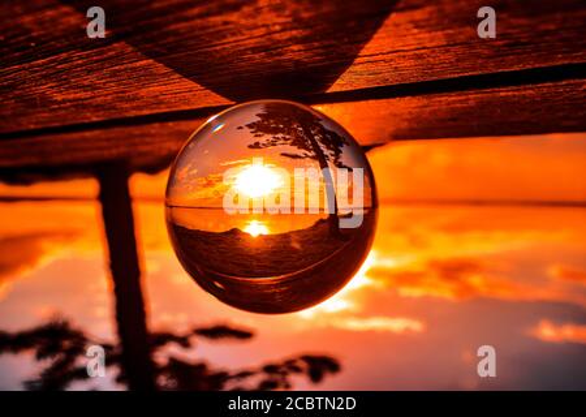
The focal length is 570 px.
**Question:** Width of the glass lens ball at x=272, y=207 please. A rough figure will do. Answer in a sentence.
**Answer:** The width of the glass lens ball at x=272, y=207 is 8 centimetres.

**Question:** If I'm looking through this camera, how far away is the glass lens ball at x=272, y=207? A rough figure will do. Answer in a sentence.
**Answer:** The distance between the lens and the glass lens ball at x=272, y=207 is 21 centimetres.

